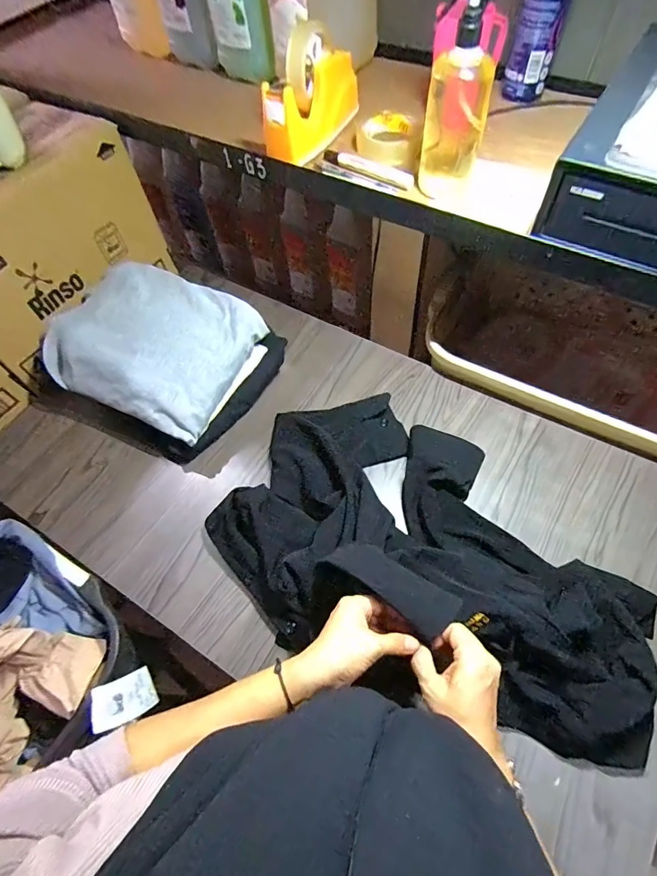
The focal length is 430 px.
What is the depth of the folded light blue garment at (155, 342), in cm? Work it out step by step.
Edge pixels: (53, 316), (229, 396)
Actual span: about 32.0 cm
Span in the image = sqrt((229 - 53)^2 + (396 - 316)^2) = 193 px
Depth = focal length * actual span / span in the image = 430 * 32.0 / 193 = 71.3 cm
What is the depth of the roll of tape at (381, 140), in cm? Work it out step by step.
Edge pixels: (355, 142), (414, 142)
Actual span: about 8.9 cm
Span in the image = 414 - 355 = 59 px
Depth = focal length * actual span / span in the image = 430 * 8.9 / 59 = 64.9 cm
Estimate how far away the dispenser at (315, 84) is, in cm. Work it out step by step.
Edge pixels: (307, 19), (307, 166)
Actual span: about 20.8 cm
Span in the image = 166 - 19 = 147 px
Depth = focal length * actual span / span in the image = 430 * 20.8 / 147 = 60.8 cm
